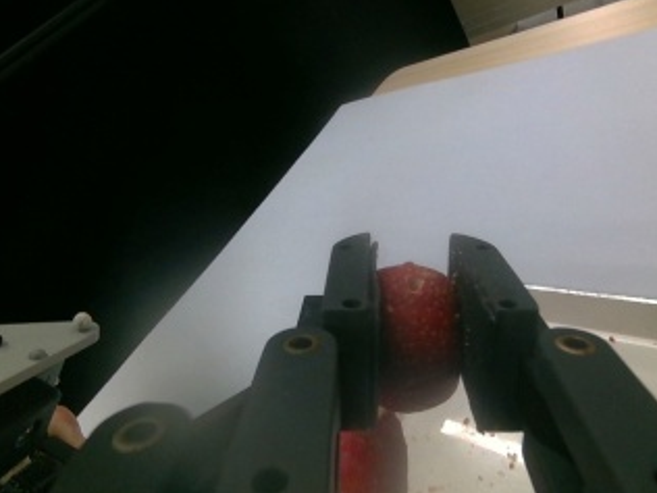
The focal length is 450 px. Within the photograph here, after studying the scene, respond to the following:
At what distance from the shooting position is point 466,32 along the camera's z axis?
1326 millimetres

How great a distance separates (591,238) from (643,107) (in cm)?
10.1

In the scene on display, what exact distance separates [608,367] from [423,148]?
1.101 ft

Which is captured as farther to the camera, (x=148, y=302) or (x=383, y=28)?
(x=383, y=28)

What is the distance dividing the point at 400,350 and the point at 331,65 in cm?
123.7

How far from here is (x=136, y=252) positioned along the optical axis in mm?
983

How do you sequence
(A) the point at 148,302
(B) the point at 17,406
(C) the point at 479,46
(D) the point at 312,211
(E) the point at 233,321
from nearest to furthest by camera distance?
(B) the point at 17,406
(E) the point at 233,321
(D) the point at 312,211
(C) the point at 479,46
(A) the point at 148,302

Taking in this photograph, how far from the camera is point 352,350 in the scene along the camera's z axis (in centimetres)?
7.8

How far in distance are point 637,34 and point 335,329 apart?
0.348 meters

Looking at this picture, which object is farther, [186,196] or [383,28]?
[383,28]

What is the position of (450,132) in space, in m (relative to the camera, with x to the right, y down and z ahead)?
(0.102, -0.096, 0.371)

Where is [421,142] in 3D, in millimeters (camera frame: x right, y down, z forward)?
(81, -91, 389)

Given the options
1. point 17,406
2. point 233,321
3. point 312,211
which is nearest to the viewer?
point 17,406

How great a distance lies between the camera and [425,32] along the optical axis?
1304mm

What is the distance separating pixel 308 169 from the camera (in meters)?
0.509

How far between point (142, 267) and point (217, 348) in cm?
68.1

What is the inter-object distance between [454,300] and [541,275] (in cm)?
15.2

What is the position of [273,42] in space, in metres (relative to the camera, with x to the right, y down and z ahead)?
(-0.138, -0.516, 1.157)

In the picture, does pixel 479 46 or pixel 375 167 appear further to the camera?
pixel 479 46

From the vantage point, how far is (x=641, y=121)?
24.3 cm

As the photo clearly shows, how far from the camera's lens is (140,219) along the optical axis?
39.02 inches

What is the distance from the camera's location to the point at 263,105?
3.735 feet

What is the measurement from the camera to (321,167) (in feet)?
1.606
